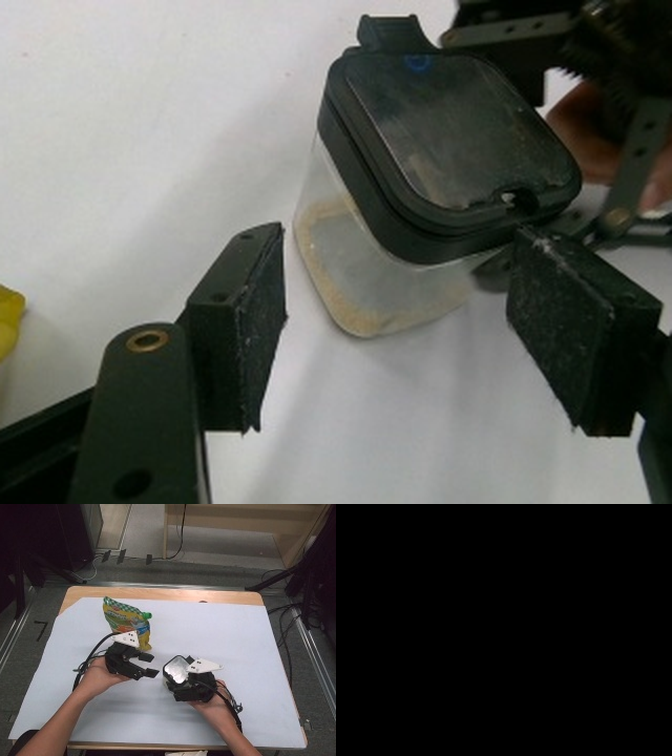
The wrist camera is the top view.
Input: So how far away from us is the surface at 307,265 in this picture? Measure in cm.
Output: About 20.0 cm.
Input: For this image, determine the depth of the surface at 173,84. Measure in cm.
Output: Around 24.6 cm.
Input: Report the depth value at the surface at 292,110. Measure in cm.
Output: About 25.7 cm.
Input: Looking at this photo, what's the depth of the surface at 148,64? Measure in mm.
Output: I'd say 249 mm.
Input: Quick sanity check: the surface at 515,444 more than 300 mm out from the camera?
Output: No
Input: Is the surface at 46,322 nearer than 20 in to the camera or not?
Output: Yes
